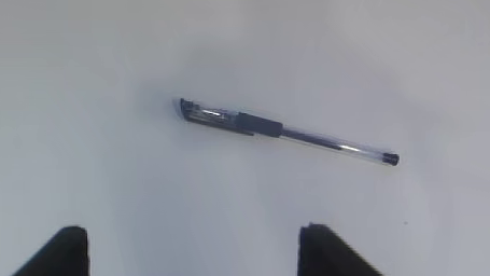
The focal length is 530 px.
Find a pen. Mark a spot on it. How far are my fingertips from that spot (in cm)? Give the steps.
Where the fingertips would meet: at (194, 263), depth ≈ 12.0 cm
Pen: at (221, 119), depth ≈ 33.5 cm
Ahead = object depth − fingertip depth = 33.5 − 12.0 = 21.5 cm
Right of the fingertips ≈ 2.1 cm
Down from the fingertips ≈ -3.5 cm
Straight-line distance = √(ahead² + right² + down²) = √(21.5² + 2.1² + (-3.5)²) = 21.9 cm
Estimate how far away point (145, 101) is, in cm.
33.4
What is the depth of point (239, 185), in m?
0.333
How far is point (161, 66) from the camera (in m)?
0.342
